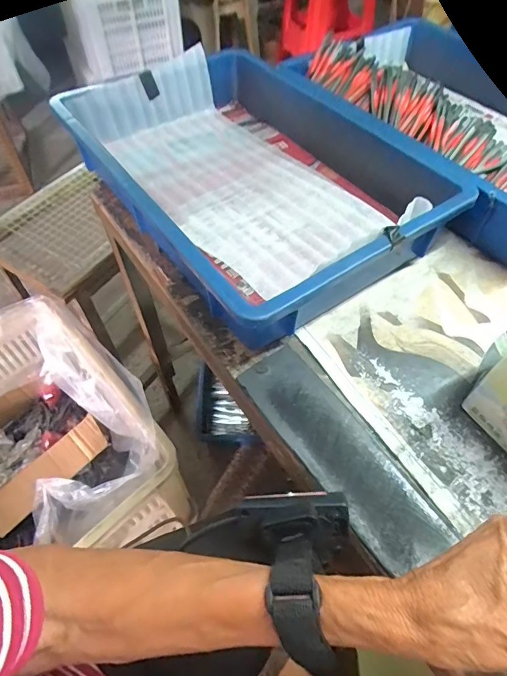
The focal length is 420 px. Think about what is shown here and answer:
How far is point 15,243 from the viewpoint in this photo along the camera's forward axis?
2.343ft

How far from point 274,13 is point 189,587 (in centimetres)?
235.9

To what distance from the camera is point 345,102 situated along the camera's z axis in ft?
1.718

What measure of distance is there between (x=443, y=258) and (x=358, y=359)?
0.172 meters

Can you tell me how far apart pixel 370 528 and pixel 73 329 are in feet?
2.027

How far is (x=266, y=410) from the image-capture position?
0.345 metres

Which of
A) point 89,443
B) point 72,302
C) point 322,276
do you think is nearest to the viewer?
point 322,276

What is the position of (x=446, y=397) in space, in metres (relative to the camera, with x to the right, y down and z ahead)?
(0.169, 0.052, 0.369)

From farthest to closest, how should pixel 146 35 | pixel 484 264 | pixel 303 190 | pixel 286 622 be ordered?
pixel 146 35
pixel 303 190
pixel 484 264
pixel 286 622

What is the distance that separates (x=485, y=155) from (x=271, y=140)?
0.900 feet

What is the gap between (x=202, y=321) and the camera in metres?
0.412

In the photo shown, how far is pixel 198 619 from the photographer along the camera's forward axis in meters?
0.223

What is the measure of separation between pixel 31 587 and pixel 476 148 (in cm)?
57.0

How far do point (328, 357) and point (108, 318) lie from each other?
0.836 meters

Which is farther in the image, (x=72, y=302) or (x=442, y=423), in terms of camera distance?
(x=72, y=302)

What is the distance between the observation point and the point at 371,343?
398 mm

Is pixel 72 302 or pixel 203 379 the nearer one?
pixel 72 302

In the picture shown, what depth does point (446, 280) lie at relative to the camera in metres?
0.447

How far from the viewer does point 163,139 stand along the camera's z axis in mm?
576

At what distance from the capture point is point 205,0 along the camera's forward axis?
1467 millimetres

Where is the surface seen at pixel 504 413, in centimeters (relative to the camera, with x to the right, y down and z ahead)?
(18.9, 5.7, 31.7)

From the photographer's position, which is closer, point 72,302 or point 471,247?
point 471,247

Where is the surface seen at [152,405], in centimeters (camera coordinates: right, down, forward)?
(-25.5, 16.9, 105.9)
